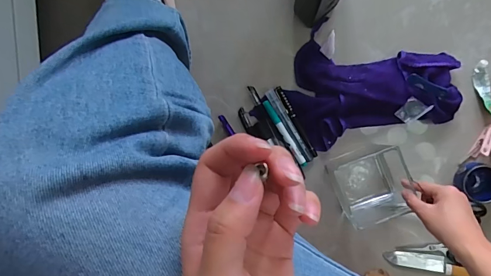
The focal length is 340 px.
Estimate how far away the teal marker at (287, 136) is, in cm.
57.6
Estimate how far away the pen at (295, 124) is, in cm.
57.9
